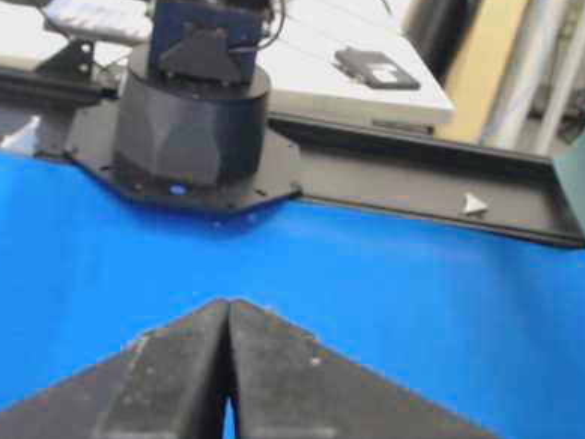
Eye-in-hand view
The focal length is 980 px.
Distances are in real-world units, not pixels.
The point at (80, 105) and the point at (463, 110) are 1.942 metres apart.
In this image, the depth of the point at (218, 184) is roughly 0.793 metres.
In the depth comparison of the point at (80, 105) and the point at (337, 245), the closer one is the point at (337, 245).
